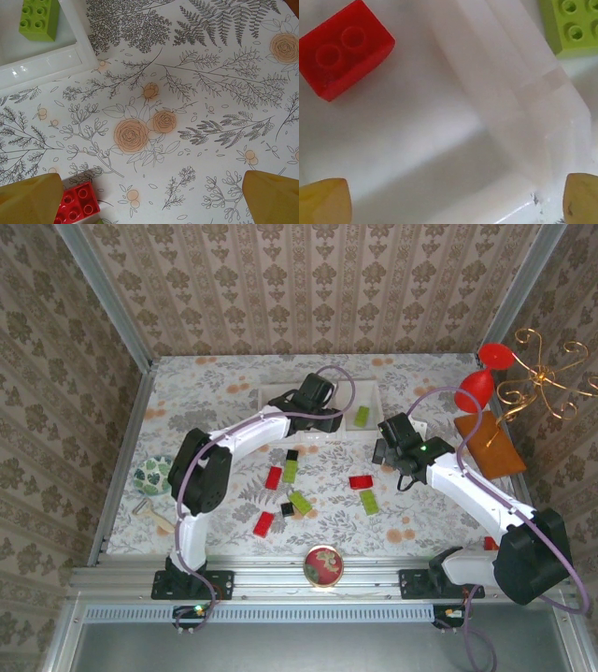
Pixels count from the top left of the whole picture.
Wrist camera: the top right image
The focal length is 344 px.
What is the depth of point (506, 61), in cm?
12.6
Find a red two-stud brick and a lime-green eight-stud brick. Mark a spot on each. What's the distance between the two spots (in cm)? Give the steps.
Red two-stud brick: at (340, 47), depth ~ 17.7 cm
Lime-green eight-stud brick: at (572, 0), depth ~ 19.4 cm
Gap in the image plane ~ 12.9 cm
Depth gap = 19.4 - 17.7 = 1.7 cm
Distance = sqrt(gap in the image plane**2 + depth gap**2) = sqrt(12.9**2 + 1.7**2) = 13.0 cm
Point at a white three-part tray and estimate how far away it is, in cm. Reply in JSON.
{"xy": [465, 41], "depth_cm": 14.7}
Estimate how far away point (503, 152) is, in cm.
18.9
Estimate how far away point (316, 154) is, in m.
0.18
